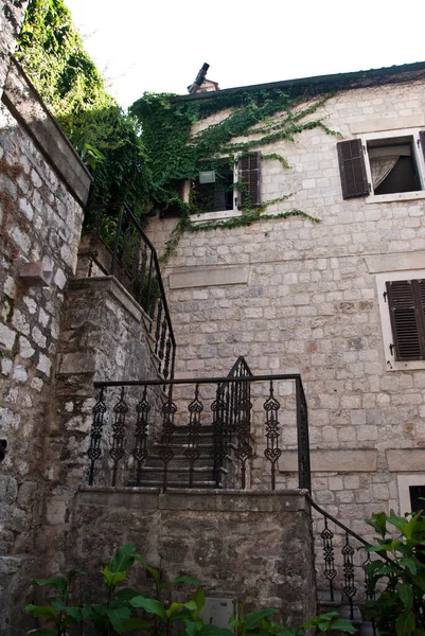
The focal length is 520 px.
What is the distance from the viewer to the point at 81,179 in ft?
16.9

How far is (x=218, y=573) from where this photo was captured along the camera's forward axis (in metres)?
3.64

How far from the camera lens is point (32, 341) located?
163 inches

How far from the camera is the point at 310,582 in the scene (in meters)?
3.77

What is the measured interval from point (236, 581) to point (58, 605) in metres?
1.18

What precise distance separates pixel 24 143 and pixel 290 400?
174 inches

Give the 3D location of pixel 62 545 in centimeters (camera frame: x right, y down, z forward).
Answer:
(-114, 172, 396)

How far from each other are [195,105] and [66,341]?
20.0 feet

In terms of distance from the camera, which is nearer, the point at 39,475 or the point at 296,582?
the point at 296,582

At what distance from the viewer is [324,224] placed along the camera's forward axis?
7809 millimetres

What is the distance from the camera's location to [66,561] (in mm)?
3920

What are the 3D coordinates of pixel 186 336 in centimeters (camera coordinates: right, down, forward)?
(-38, 27, 754)

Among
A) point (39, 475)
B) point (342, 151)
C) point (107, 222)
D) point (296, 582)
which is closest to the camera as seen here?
point (296, 582)

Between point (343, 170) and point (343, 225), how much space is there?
3.17 feet

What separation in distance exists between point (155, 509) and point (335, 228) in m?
5.23

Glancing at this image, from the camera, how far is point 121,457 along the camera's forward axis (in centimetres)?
429

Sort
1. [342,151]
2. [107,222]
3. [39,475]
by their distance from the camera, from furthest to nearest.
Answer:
[342,151], [107,222], [39,475]

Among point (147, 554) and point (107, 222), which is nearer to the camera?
point (147, 554)

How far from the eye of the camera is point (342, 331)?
7.12 meters

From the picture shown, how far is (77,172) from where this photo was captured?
5.07 m

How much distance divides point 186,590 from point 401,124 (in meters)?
7.36

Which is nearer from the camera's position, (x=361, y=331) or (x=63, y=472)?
(x=63, y=472)

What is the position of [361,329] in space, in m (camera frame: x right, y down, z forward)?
(2.02, 0.15, 7.07)
